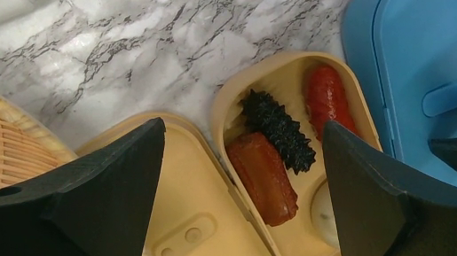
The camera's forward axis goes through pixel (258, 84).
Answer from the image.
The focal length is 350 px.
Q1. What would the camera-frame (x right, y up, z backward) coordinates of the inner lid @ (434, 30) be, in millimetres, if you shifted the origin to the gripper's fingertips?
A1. (129, 56, -92)

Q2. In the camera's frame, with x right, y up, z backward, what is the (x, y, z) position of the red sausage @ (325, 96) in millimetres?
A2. (46, -9, -240)

